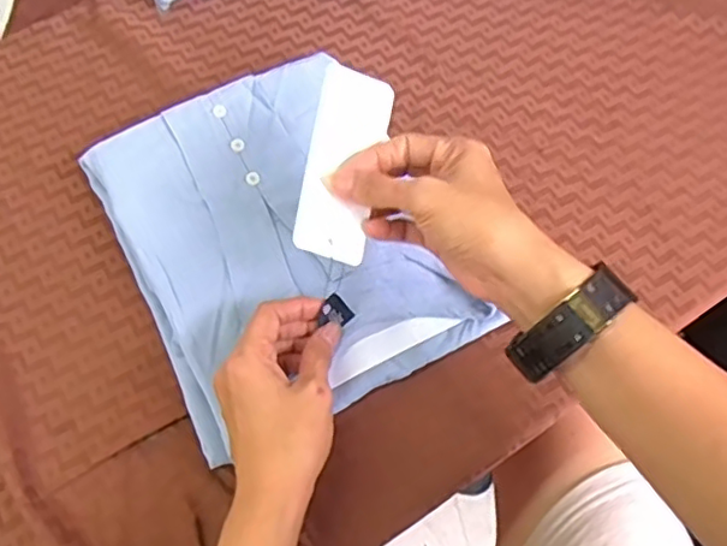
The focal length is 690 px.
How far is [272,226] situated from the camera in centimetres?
50.2

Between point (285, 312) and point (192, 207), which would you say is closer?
point (285, 312)

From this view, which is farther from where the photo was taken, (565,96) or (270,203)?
(565,96)

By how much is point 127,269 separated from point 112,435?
12.8 cm

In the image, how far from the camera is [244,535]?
14.43 inches

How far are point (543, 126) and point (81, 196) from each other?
0.39 meters

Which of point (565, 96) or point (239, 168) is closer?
point (239, 168)

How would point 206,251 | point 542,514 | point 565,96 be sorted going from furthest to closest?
point 565,96, point 542,514, point 206,251

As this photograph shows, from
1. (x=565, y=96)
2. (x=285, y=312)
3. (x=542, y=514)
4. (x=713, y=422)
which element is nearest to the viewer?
(x=713, y=422)

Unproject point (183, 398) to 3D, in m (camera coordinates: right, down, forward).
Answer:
(-0.124, 0.086, 0.475)

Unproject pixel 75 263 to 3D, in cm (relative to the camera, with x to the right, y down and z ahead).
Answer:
(-22.0, -0.7, 52.9)

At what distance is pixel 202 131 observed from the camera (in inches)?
20.86

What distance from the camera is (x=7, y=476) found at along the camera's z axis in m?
0.43

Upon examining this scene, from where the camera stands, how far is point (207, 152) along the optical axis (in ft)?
1.72

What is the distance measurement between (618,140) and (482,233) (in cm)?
27.9

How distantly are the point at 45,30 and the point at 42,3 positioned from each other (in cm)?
3.2

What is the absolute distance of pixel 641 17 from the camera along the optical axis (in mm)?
637

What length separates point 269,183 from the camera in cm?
51.7

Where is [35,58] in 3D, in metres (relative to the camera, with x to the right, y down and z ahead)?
(-0.294, -0.192, 0.619)

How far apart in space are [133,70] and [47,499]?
365 millimetres

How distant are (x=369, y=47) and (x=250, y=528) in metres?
0.43

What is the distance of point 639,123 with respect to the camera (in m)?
0.59

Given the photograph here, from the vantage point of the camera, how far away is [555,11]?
65.0cm
